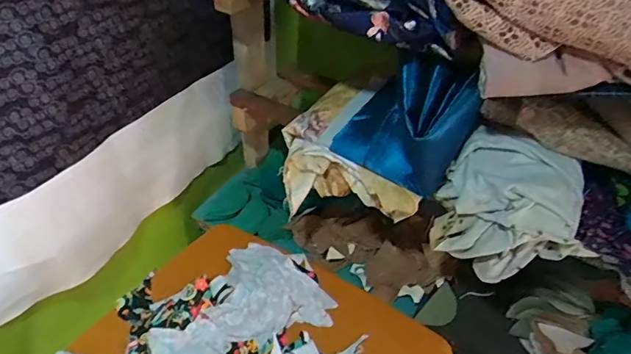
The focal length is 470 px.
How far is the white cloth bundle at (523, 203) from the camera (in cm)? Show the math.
Edges: (435, 197), (583, 197)
Real size ~ 21.8 cm
Size in the image = 583 - 435 = 148 px
Distance from the camera = focal length * real size / size in the image = 470 * 21.8 / 148 = 69.2 cm
